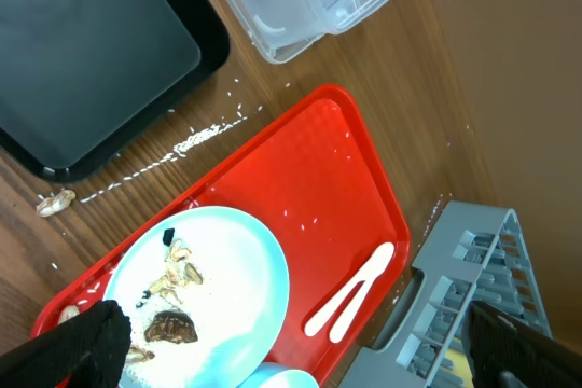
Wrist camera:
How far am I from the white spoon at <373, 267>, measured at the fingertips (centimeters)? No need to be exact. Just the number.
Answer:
41
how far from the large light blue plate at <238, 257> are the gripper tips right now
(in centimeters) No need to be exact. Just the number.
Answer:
26
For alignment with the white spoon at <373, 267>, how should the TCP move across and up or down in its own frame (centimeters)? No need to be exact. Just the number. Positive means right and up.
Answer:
[11, -23]
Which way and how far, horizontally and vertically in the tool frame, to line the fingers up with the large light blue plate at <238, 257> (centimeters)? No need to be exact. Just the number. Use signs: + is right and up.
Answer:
[-6, -14]
